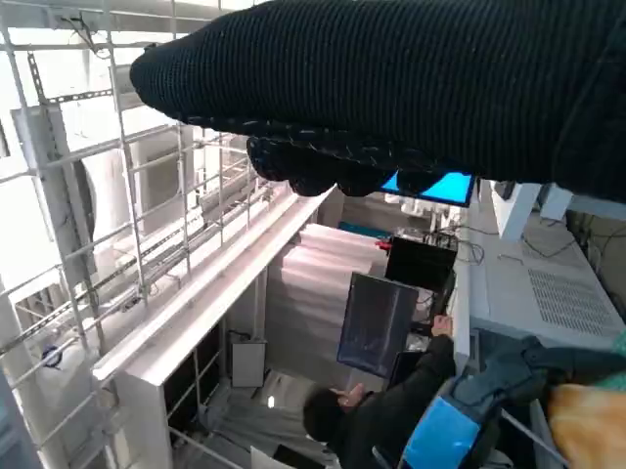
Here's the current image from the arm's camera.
What's the 3D distance the glove at [411, 88] to pixel [401, 21]? Reply in plain English.

Taking depth into account, the glove at [411, 88] and pixel [401, 21] are 1.2 centimeters apart.

From the viewpoint of this shot, is the glove at [411, 88] under 3 centimeters away? (Y/N)

N

Looking at this photo, what's the depth of pixel [467, 120]? Reply in plain English.

Pixel [467, 120] lies at roughly 6.5 centimeters from the camera.

Find the distance between pixel [467, 120] and pixel [498, 70]. Reply in plain English.

A straight line from pixel [467, 120] to pixel [498, 70] would be 0.9 centimeters long.

